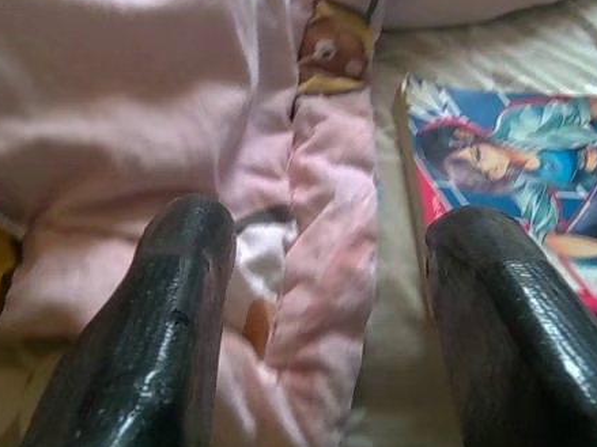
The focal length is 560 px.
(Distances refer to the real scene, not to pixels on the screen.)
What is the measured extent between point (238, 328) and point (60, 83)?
0.116 m

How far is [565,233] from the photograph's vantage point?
0.902 ft

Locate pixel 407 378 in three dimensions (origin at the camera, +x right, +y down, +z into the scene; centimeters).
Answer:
(4.8, 6.8, 24.5)

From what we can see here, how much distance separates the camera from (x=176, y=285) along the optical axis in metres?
0.069

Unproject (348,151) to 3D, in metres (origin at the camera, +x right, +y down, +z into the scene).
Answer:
(0.025, -0.036, 0.277)

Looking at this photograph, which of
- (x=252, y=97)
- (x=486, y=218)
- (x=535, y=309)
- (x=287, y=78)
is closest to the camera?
(x=535, y=309)

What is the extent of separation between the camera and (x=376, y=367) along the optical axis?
243mm

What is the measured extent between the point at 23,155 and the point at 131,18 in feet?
0.219

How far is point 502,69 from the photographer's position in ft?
1.203

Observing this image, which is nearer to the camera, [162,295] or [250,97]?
[162,295]

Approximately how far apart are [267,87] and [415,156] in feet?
0.281

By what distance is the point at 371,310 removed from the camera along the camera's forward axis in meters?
0.242

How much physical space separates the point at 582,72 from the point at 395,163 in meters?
0.186

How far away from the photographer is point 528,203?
0.283 m

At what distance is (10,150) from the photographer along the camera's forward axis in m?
0.187

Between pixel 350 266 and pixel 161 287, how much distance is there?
0.175 m

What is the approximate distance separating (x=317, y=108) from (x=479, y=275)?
22.6cm

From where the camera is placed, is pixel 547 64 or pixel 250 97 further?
pixel 547 64

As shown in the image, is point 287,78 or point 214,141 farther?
point 287,78

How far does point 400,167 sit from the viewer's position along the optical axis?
291mm

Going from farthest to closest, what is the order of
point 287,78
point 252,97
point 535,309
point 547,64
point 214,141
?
1. point 547,64
2. point 287,78
3. point 252,97
4. point 214,141
5. point 535,309

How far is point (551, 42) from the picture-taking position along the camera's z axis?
0.394 meters

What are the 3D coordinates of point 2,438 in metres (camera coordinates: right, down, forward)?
(-0.121, 0.087, 0.223)
